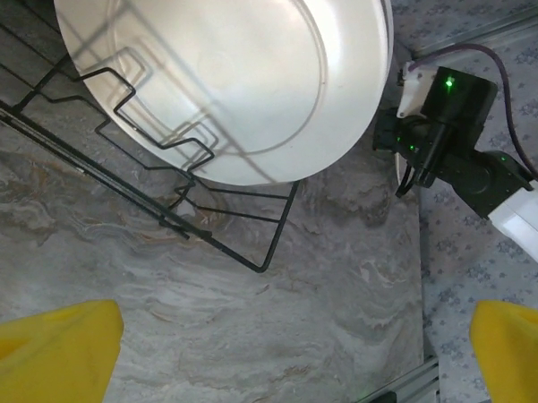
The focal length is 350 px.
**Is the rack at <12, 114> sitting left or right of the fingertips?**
Easy: left.

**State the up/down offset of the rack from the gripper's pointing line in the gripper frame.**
Just 0.7 cm up.

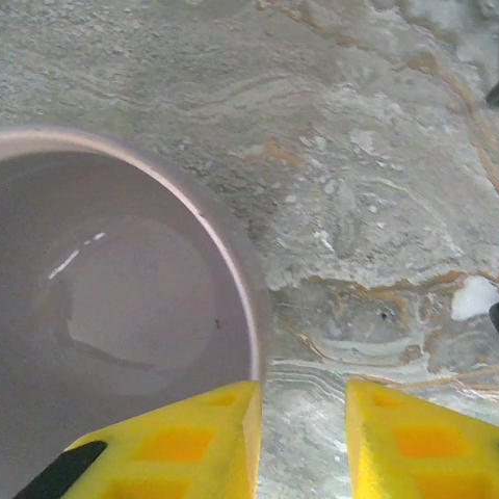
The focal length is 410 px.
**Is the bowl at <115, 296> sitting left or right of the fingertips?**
Easy: left.

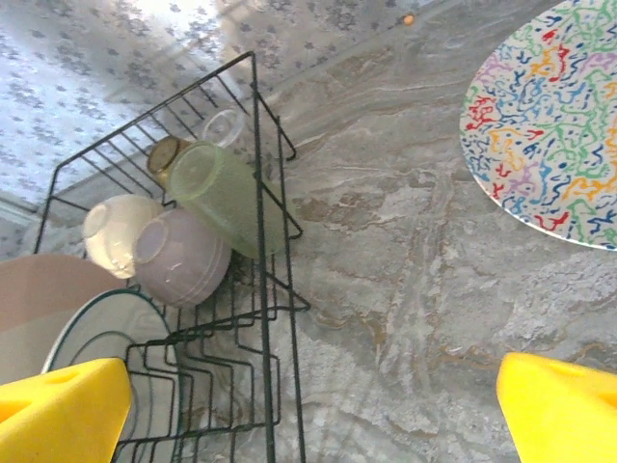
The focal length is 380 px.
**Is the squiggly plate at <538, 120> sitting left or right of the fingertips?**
Easy: right.

